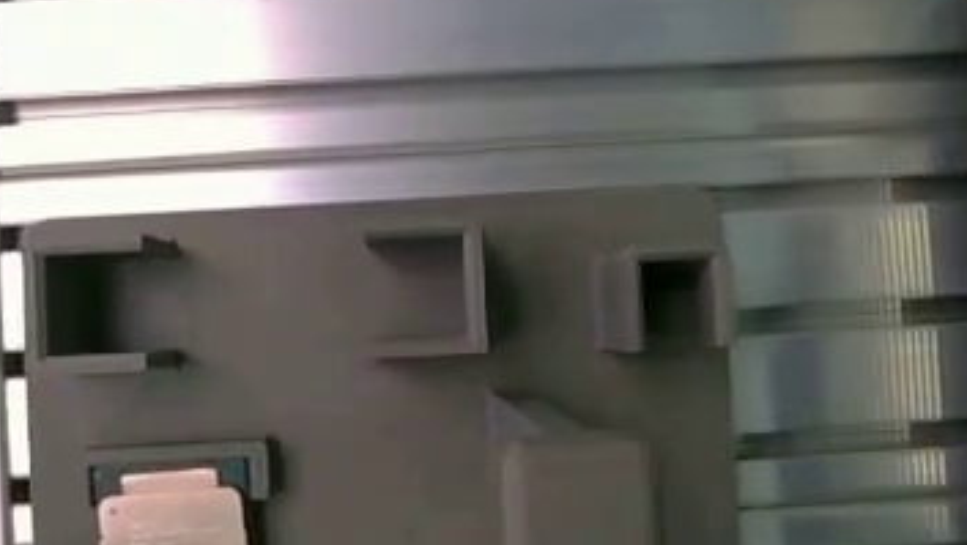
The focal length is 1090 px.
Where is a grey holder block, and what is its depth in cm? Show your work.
Location: (656, 294)
Endpoints: (595, 299), (727, 299)
Size in the image = 727 - 595 = 132 px
Real size: about 4.0 cm
Distance = focal length * real size / size in the image = 1090 * 4.0 / 132 = 33.0 cm
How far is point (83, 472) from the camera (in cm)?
32.2
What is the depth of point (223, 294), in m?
0.338
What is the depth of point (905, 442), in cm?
34.9
